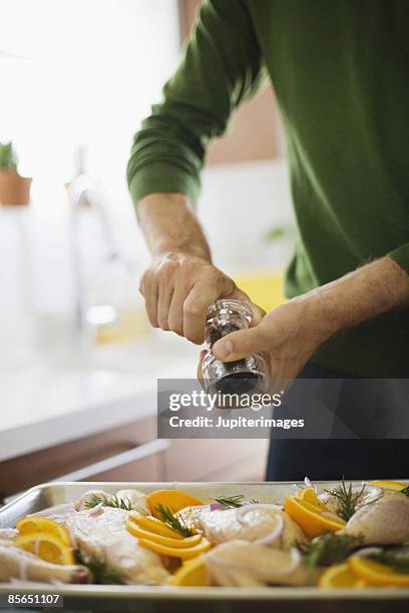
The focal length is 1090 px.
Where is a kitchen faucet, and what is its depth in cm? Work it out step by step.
Pixel: (78, 204)
Edge pixels: (84, 174), (84, 331)
Size in the image = 331 - 174 = 157 px
True size ≈ 39.9 cm
Distance from the camera = focal length · true size / size in the image = 1090 · 39.9 / 157 = 277.0 cm
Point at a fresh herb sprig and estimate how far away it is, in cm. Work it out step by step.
Pixel: (328, 549)
Edge pixels: (304, 556), (361, 539)
Size in the image = √((361 - 304)² + (556 - 539)²) = 59 px
True size ≈ 5.4 cm
Distance from the camera = focal length · true size / size in the image = 1090 · 5.4 / 59 = 99.8 cm
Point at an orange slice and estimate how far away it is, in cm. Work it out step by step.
Pixel: (162, 538)
Edge pixels: (126, 527), (197, 544)
Size in the image = √((197 - 126)² + (544 - 527)²) = 73 px
True size ≈ 7.0 cm
Distance from the camera = focal length · true size / size in the image = 1090 · 7.0 / 73 = 104.5 cm
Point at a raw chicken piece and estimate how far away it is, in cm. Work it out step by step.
Pixel: (245, 524)
Edge pixels: (178, 514), (301, 530)
Size in the image = √((301 - 178)² + (530 - 514)²) = 124 px
True size ≈ 11.8 cm
Distance from the camera = focal length · true size / size in the image = 1090 · 11.8 / 124 = 103.7 cm
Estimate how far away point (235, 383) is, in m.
1.171
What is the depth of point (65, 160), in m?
2.799
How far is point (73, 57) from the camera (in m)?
2.737
